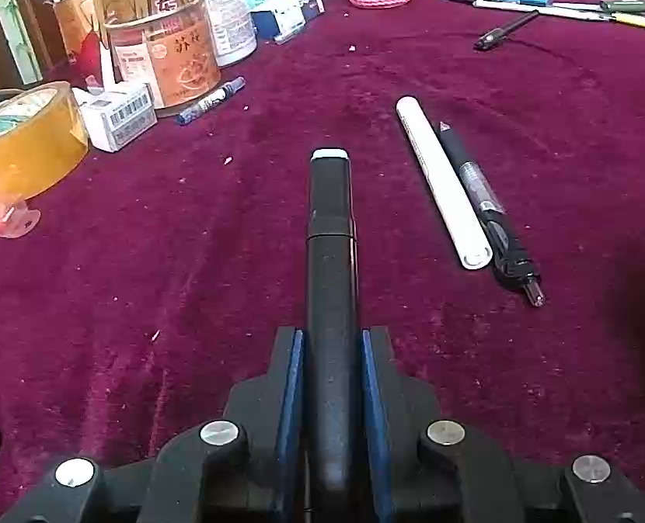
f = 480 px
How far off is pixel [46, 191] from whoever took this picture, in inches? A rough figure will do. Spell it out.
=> twelve inches
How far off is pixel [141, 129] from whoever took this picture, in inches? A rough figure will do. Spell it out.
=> thirteen inches
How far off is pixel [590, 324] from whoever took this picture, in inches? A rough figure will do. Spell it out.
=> seven inches
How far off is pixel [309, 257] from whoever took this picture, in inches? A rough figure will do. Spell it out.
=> five inches
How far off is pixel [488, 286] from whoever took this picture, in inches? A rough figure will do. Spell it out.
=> eight inches
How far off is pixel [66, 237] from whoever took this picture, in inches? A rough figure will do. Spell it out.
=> ten inches
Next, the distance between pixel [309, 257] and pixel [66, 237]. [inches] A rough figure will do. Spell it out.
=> eight inches
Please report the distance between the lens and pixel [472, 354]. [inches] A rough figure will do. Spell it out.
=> seven inches
